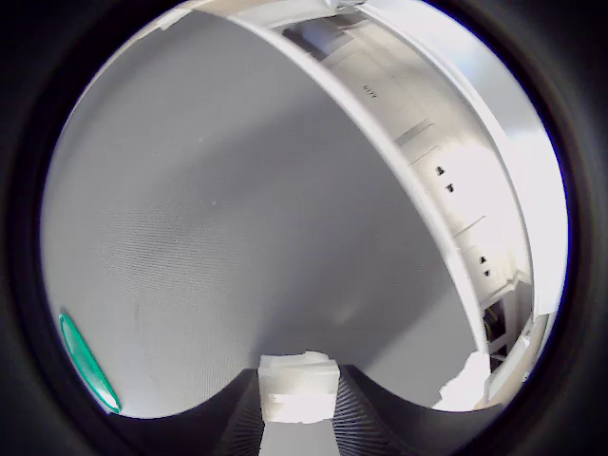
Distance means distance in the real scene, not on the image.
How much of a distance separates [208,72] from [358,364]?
0.403 feet

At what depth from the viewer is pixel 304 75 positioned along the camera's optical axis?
80 mm

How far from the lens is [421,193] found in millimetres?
82

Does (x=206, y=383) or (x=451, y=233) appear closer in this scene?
(x=206, y=383)

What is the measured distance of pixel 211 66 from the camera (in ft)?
0.251

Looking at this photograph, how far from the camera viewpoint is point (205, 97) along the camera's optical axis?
0.077 metres

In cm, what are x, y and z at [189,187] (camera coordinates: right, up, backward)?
(-3.7, 1.5, -7.6)

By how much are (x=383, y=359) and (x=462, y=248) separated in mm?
158

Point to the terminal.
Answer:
(297, 386)

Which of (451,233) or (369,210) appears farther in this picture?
(451,233)

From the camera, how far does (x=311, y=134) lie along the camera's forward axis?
3.13 inches

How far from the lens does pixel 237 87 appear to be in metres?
0.077

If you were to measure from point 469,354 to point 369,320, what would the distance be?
6.4 centimetres

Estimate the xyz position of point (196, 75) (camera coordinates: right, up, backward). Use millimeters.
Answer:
(-45, 65, -76)

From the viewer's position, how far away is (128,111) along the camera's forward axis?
73mm

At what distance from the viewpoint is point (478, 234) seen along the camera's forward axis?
181mm

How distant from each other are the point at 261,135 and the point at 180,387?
0.324 ft
